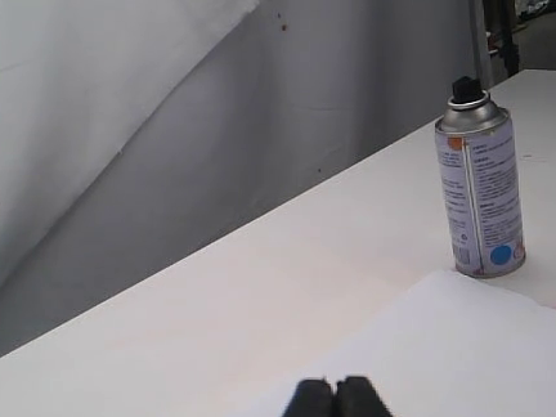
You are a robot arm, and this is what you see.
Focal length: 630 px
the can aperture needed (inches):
2.3
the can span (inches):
6.4
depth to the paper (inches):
16.1
